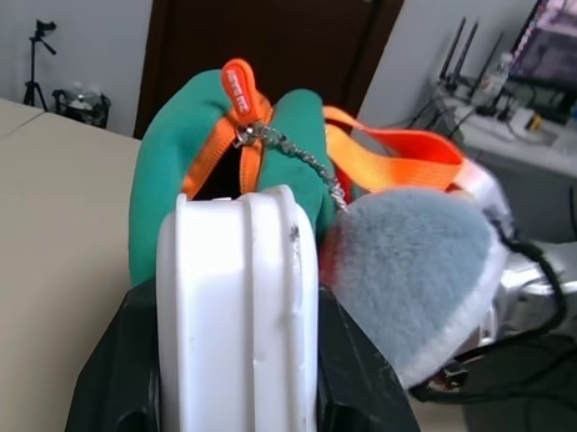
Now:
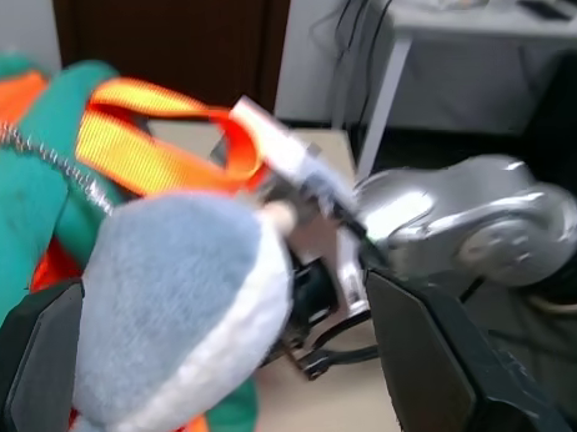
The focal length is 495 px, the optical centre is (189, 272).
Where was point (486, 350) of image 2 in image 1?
on the gripper
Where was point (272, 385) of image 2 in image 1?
hidden
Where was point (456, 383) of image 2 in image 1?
on the gripper
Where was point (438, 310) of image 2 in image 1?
on the gripper
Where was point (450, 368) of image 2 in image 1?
on the gripper
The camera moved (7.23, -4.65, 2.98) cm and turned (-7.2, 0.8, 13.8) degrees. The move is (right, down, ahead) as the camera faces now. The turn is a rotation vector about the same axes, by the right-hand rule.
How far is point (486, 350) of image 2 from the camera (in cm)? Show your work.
In image 1: it moves with the camera, so can't triangulate
Estimated depth ~ 8.2 cm
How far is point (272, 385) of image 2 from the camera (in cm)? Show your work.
In image 1: hidden, so can't triangulate
Estimated depth ~ 38.1 cm
